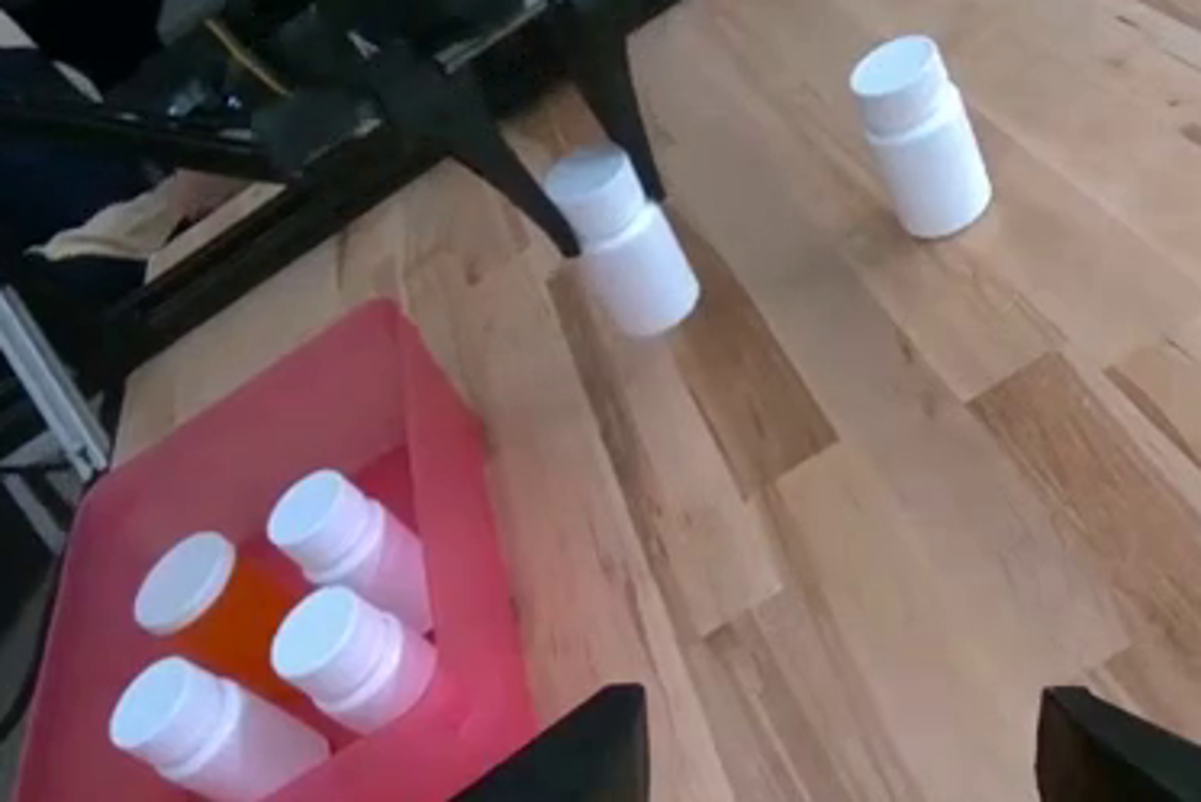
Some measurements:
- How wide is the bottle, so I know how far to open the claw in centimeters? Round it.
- 4 cm
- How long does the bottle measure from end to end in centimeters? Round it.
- 8 cm
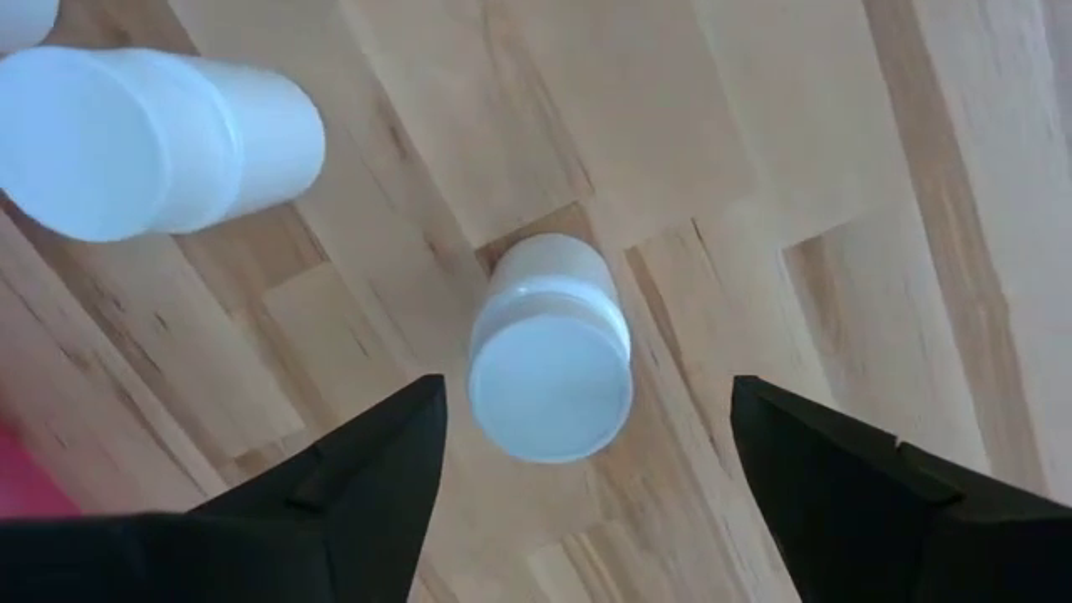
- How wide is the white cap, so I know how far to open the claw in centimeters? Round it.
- 3 cm
